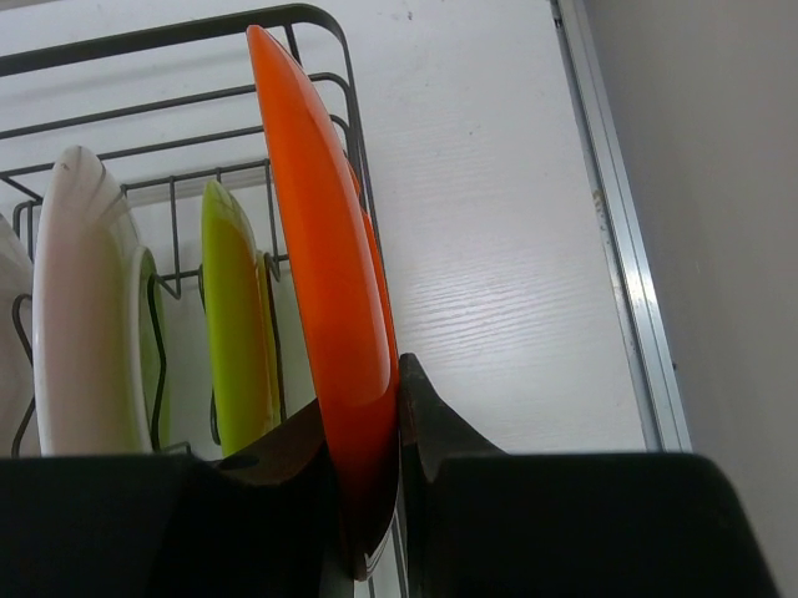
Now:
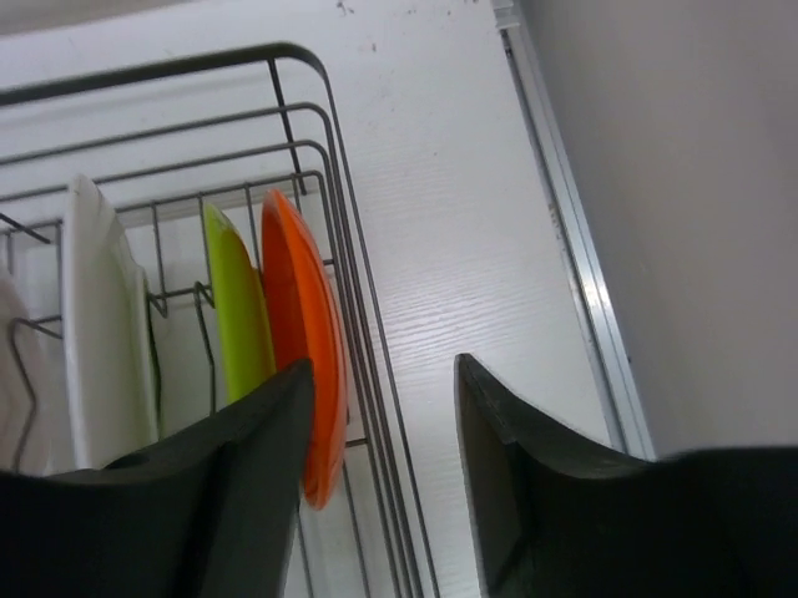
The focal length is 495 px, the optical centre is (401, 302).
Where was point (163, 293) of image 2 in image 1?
[178, 273]
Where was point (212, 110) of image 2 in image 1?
[236, 82]
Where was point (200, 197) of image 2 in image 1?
[218, 174]
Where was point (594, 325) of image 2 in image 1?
[636, 326]
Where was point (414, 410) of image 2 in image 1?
hidden
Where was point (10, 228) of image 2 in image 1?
[31, 201]
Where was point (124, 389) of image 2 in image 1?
[104, 381]
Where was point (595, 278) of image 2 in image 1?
[641, 274]
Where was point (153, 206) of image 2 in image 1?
[172, 182]
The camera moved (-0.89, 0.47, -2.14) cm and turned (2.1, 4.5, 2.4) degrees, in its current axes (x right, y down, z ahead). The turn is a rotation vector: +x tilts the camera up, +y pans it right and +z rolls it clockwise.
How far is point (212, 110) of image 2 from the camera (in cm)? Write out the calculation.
Same point in image 1: (236, 82)
Lens distortion: small
Corrected for the turn = (236, 82) rotated by (-2.1, -4.5, -2.4) degrees = (186, 105)
Parallax in x = 186 - 212 = -26 px
Pixels from centre = 186 - 401 = -215 px
Depth = (focal length * move right - pixels from centre * move ahead) / parallax = (495 * (-0.89) - (-215) * (-2.14)) / (-26) = (-440.55 - 460.1) / (-26) = -900.65 / (-26) = 34.6 cm
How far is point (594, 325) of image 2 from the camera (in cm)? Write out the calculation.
Same point in image 1: (636, 326)
Lens distortion: small
Corrected for the turn = (636, 326) rotated by (-2.1, -4.5, -2.4) degrees = (592, 334)
Parallax in y = 334 - 325 = 9 px, too small to triangulate
Depth: about 33.0 cm
